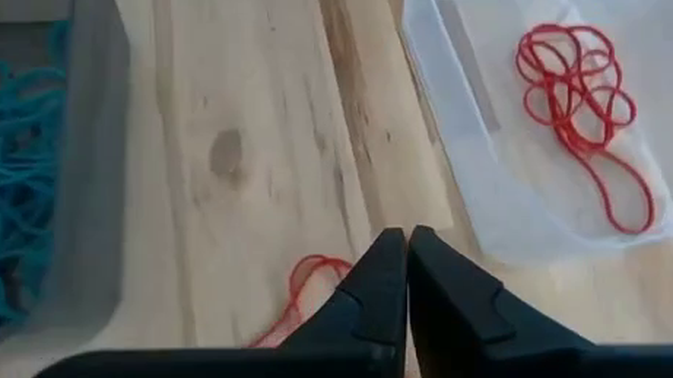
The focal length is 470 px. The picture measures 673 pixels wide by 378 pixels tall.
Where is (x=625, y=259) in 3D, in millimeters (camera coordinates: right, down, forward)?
(154, 38, 245)

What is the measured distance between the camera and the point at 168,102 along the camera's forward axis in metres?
0.258

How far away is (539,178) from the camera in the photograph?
0.844 feet

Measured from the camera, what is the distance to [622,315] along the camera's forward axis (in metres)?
0.234

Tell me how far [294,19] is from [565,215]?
193 mm

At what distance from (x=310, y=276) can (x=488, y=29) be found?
190 millimetres

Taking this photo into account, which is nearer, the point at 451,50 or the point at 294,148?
the point at 294,148

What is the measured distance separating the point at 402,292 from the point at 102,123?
0.178 m

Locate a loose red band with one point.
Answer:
(307,286)

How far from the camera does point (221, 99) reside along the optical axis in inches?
10.28

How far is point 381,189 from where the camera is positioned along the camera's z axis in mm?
249

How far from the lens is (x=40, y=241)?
0.706 ft

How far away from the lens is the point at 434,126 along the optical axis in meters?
0.265

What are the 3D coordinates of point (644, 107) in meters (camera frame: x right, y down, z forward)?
(0.192, -0.051, 0.281)

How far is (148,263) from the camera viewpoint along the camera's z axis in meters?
0.228

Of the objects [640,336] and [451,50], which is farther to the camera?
[451,50]

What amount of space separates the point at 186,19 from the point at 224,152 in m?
0.090

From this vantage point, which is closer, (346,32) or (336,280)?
(336,280)
